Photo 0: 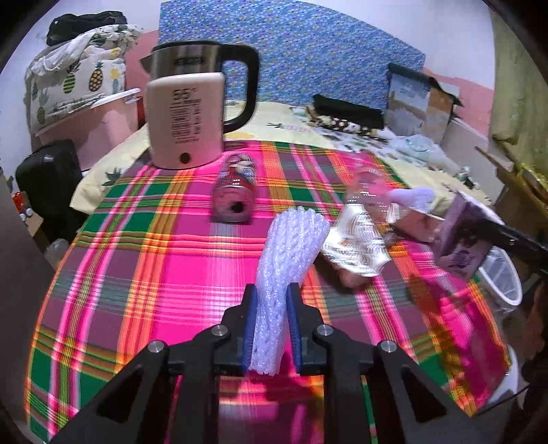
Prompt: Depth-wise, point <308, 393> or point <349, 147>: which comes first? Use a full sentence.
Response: Between point <308, 393> and point <349, 147>, the lens is nearest to point <308, 393>.

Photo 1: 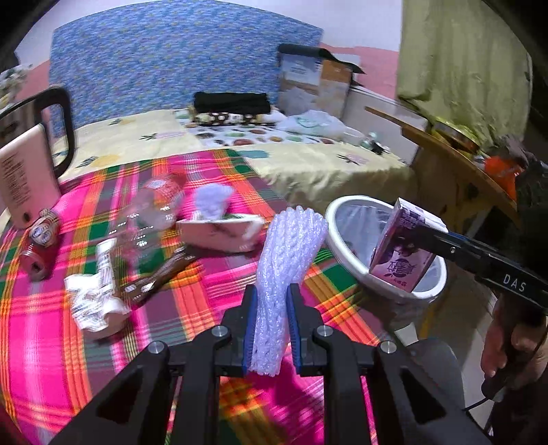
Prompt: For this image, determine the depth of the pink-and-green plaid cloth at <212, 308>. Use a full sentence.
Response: The depth of the pink-and-green plaid cloth at <212, 308> is 18.2 cm.

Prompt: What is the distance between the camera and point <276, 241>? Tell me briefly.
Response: The z-distance from the camera to point <276, 241> is 13.1 cm.

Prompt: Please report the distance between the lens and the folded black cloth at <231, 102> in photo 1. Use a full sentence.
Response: The folded black cloth at <231, 102> in photo 1 is at a depth of 93.3 cm.

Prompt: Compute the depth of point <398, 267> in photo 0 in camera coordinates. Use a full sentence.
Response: Relative to the camera, point <398, 267> in photo 0 sits at a depth of 21.8 cm.

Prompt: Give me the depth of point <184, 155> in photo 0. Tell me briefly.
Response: The depth of point <184, 155> in photo 0 is 30.3 cm.

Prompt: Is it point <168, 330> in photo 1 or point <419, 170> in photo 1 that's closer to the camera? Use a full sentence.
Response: In the comparison between point <168, 330> in photo 1 and point <419, 170> in photo 1, the closer to the camera is point <168, 330> in photo 1.

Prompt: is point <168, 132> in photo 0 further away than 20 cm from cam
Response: Yes.

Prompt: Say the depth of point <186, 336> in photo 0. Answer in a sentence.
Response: The camera's distance to point <186, 336> in photo 0 comes out to 13.7 cm.

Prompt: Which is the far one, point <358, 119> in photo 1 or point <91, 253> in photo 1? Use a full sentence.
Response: Out of point <358, 119> in photo 1 and point <91, 253> in photo 1, the one further from the camera is point <358, 119> in photo 1.

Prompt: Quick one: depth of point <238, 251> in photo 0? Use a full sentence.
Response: The camera sees point <238, 251> in photo 0 at a depth of 20.8 cm.

